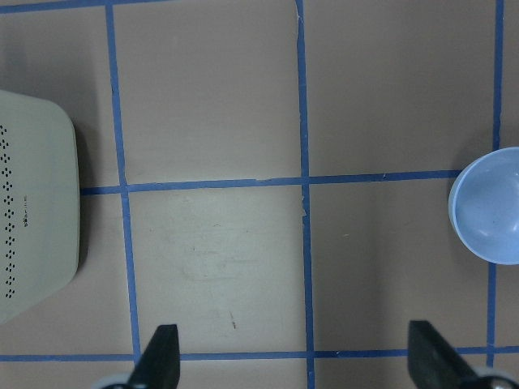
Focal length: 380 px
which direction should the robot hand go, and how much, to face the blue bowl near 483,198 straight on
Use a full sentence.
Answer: You point straight at the blue bowl near 483,198 after moving 10.4 in right and 0.7 in up.
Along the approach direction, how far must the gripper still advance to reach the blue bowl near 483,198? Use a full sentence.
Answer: The remaining forward travel before the fingers are even with the blue bowl near 483,198 is 12.5 in.
